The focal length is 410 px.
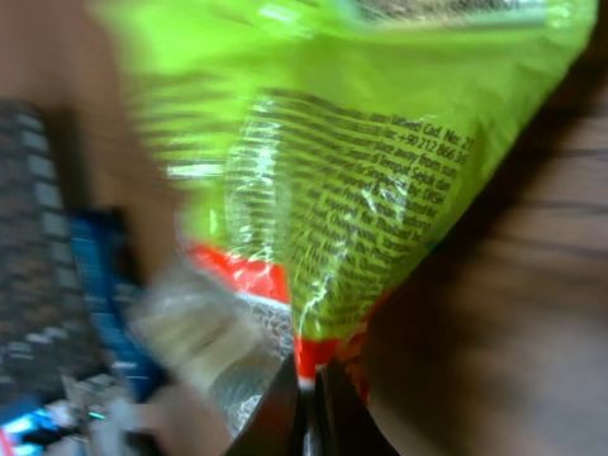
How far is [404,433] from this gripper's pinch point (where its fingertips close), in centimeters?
8.0

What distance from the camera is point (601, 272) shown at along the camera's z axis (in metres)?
0.088

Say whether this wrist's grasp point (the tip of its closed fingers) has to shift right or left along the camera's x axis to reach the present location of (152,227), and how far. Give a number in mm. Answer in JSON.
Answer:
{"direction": "left", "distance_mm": 132}

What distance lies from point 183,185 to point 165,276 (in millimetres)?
106

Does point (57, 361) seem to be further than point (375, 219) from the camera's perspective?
Yes

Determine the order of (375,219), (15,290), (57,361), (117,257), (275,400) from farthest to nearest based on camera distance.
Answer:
(57,361) → (15,290) → (117,257) → (375,219) → (275,400)

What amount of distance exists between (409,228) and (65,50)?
0.552 meters

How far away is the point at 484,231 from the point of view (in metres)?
0.108

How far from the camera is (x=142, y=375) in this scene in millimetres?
370

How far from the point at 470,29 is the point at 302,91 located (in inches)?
2.19

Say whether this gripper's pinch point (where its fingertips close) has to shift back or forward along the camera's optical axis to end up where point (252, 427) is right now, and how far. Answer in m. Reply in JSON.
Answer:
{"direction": "back", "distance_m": 0.033}

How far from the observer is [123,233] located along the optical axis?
1.345 feet

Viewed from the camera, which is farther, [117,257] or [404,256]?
[117,257]

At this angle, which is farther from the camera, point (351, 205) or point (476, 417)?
point (476, 417)

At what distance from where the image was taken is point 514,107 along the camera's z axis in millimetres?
87

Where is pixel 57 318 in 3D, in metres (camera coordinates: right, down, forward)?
(-0.303, 0.112, 0.507)

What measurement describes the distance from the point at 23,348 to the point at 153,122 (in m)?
0.368

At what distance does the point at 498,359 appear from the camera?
11.3 centimetres

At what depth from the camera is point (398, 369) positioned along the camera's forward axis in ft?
0.483

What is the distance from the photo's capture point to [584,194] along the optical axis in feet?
0.286

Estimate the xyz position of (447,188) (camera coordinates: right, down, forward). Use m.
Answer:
(0.032, -0.009, 0.092)

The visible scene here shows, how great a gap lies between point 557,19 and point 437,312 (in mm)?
83

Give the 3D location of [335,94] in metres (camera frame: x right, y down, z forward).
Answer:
(0.009, -0.040, 0.122)

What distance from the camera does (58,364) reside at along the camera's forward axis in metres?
0.520

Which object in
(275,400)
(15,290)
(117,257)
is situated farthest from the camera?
(15,290)

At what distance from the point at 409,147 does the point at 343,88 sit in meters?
0.037

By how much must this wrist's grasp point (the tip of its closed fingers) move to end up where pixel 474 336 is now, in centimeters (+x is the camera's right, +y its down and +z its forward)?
(4.8, -0.3, 2.3)
